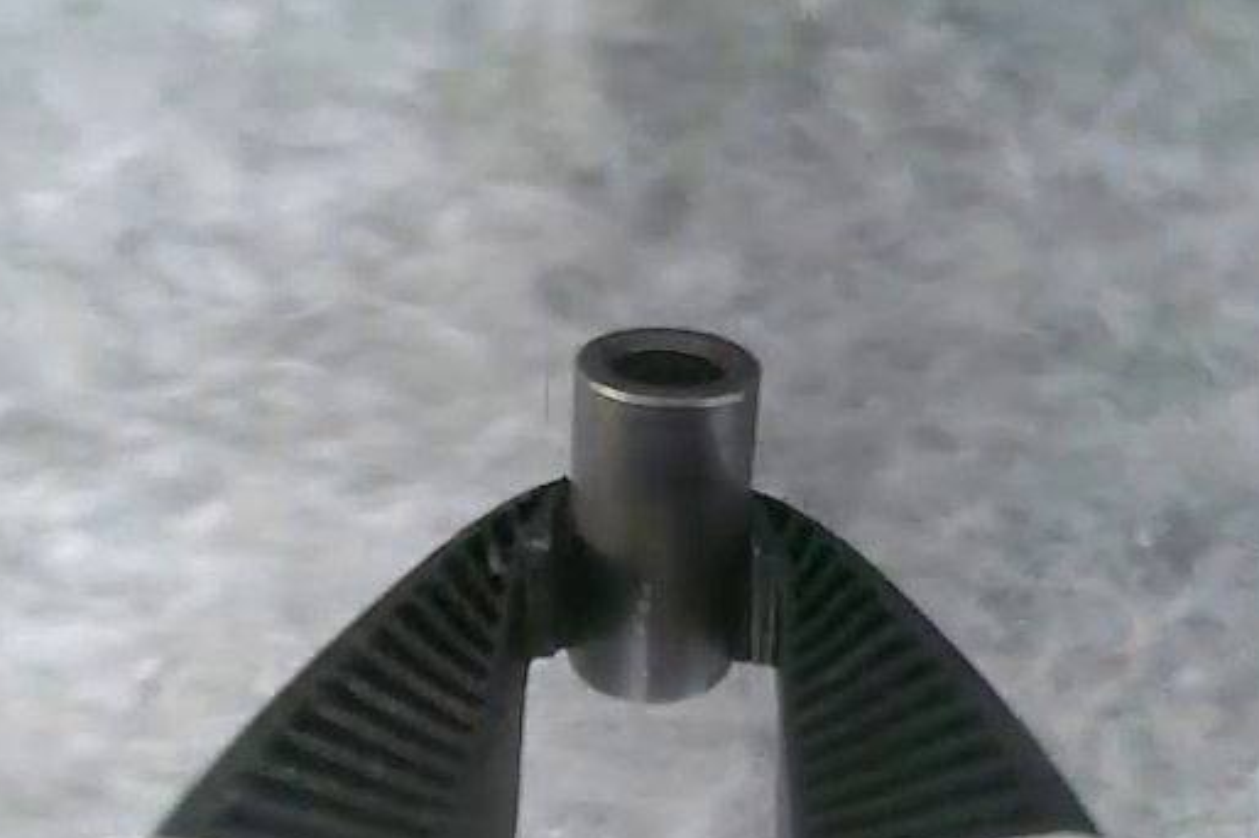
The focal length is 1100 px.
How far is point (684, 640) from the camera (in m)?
0.115
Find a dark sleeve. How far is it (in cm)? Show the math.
Pixel: (662, 466)
Edge pixels: (647, 702), (669, 330)
Apparent size = sqrt((669 - 647)^2 + (702 - 330)^2) = 373 px
Real size ≈ 3.9 cm
Depth = focal length * real size / apparent size = 1100 * 3.9 / 373 = 11.5 cm
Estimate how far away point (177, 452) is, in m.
0.139
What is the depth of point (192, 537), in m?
0.143
